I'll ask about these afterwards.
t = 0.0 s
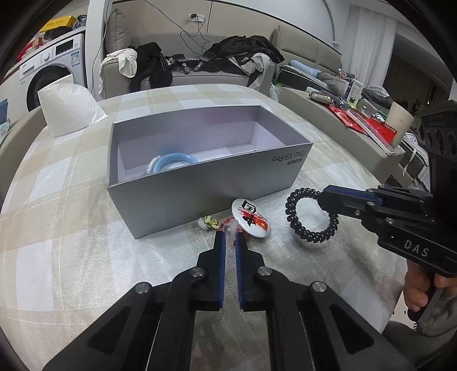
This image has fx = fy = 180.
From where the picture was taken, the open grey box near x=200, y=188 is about 12.7 cm away.
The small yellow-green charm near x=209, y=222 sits 14.6 cm from the camera.
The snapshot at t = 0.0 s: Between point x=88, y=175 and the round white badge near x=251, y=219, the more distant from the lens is point x=88, y=175.
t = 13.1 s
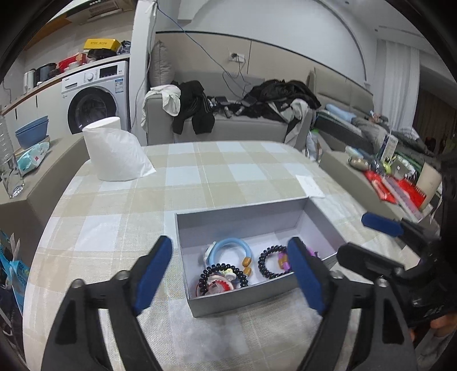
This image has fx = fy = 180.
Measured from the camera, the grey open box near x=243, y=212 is 20.9 cm away.
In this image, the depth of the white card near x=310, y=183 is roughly 39.0 cm.
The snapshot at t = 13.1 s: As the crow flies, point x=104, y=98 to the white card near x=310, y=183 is 134.6 cm.
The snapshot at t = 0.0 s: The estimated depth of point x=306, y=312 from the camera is 6.0 cm.
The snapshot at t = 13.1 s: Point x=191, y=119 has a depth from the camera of 109.3 cm.
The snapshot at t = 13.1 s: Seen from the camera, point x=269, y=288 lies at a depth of 14.1 cm.
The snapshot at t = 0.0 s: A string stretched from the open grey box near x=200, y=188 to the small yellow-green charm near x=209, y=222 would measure 3.4 cm.
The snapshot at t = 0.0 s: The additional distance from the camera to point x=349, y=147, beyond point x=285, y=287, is 24.3 cm.
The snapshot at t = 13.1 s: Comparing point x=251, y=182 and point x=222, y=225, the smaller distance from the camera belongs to point x=222, y=225.
